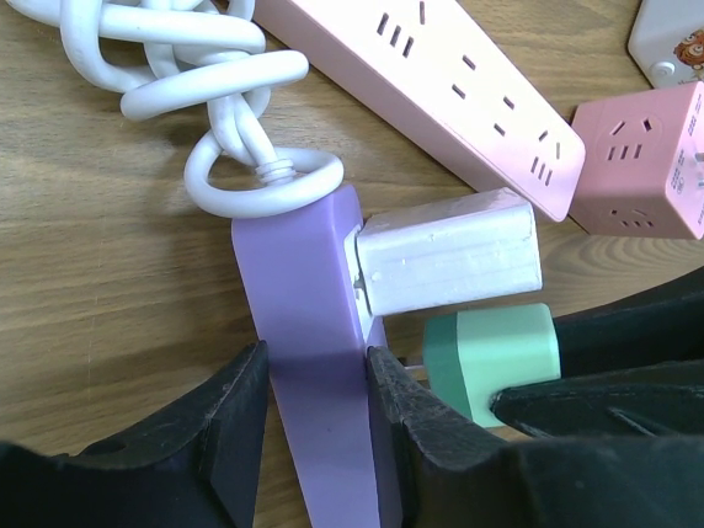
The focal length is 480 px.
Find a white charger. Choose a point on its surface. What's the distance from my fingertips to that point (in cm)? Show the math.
Where the fingertips would meet: pixel (318, 354), depth: about 14.9 cm
White charger: pixel (448, 251), depth: about 14.6 cm
Forward = object depth - fingertip depth = 14.6 - 14.9 = -0.3 cm
Right of the fingertips: about 4.0 cm
Down from the fingertips: about -3.2 cm
Straight-line distance = sqrt(forward^2 + right^2 + down^2) = sqrt((-0.3)^2 + 4.0^2 + (-3.2)^2) = 5.1 cm
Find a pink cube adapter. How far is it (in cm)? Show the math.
Position in the image: (651, 166)
Edges: (647, 237), (649, 92)
Size in pixels = sqrt((649 - 647)^2 + (237 - 92)^2) = 145 px
Real size: about 7.5 cm
Distance from the camera = focal length * real size / size in pixels = 480 * 7.5 / 145 = 24.8 cm
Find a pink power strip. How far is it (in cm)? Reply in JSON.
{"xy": [432, 74], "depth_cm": 17.8}
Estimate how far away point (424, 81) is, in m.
0.176
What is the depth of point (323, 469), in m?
0.164
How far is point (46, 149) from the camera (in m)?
0.142
